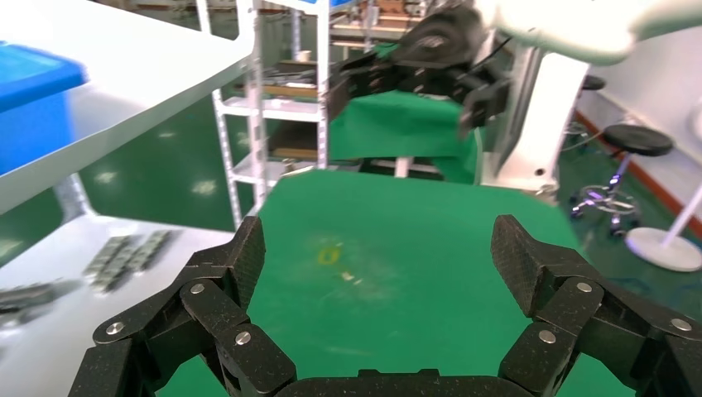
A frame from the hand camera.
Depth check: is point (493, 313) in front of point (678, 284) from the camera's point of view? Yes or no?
yes

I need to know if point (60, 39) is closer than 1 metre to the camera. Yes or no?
yes

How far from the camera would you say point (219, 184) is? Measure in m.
Roughly 2.219 metres.

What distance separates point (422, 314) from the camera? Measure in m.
Estimated at 0.509 metres.

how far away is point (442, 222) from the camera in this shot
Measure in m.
I'd estimate 0.692 metres.

